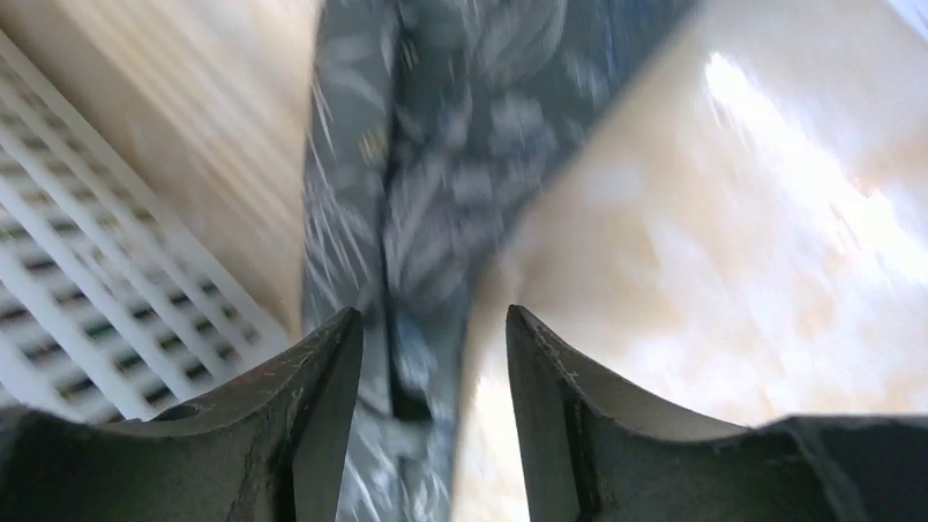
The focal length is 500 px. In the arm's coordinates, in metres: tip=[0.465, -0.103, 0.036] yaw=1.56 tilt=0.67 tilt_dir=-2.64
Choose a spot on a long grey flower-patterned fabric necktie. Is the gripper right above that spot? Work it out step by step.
Long grey flower-patterned fabric necktie: at (478, 59)
Spot straight below the gripper: (433, 316)
Offset right in the picture ≈ 0.011 m
Offset up in the picture ≈ 0.072 m
Picture right, in the arm's axes = (cos(yaw), sin(yaw)) = (cos(1.56), sin(1.56)) = (0.011, 1.000)
Picture up, in the arm's axes = (-sin(yaw), cos(yaw)) = (-1.000, 0.011)
Move = offset right · picture right + offset up · picture up = 0.011 · (0.011, 1.000) + 0.072 · (-1.000, 0.011) = (-0.072, 0.012) m
New position = tip + move = (0.465, -0.103) + (-0.072, 0.012) = (0.393, -0.091) m
Length of the move = √((-0.072)² + 0.012²) = 0.073 m
Lined up (within 0.02 m)? 0.073 ≥ 0.02, so no
